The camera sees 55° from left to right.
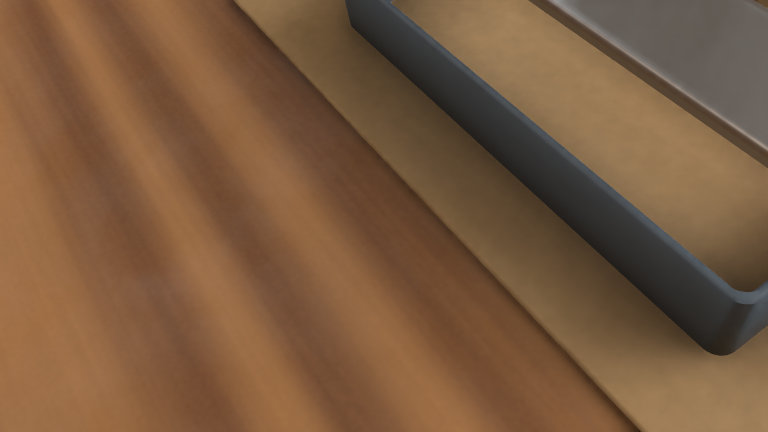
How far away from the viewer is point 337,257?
0.819 ft

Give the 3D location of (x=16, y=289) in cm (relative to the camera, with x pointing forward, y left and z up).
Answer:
(26.3, 13.2, -2.6)

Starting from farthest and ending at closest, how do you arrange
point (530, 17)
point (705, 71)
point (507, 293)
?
point (530, 17) > point (507, 293) > point (705, 71)

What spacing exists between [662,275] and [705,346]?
2.4cm

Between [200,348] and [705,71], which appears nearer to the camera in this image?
[705,71]

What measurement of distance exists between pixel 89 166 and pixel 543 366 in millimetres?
193

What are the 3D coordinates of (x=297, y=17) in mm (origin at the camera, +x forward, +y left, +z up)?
(321, 38, 87)

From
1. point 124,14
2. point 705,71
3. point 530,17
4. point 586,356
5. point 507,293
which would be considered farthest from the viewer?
point 124,14

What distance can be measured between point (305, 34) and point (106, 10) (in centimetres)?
10.9

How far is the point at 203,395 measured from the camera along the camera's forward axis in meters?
0.23

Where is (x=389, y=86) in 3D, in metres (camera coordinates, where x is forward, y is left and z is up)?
(0.288, -0.002, 0.051)

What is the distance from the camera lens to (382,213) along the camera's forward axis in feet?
0.84

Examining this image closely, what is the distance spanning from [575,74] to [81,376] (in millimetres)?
204

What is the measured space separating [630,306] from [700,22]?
3.41 inches

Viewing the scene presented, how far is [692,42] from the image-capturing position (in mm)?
169

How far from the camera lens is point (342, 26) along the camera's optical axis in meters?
0.31

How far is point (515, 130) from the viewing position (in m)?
0.23

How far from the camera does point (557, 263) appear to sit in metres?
0.23

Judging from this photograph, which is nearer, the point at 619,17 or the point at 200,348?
the point at 619,17

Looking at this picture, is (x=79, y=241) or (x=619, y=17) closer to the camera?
(x=619, y=17)

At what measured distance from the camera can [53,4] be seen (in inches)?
14.27

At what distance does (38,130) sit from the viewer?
310mm

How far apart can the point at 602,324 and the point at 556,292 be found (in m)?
0.02
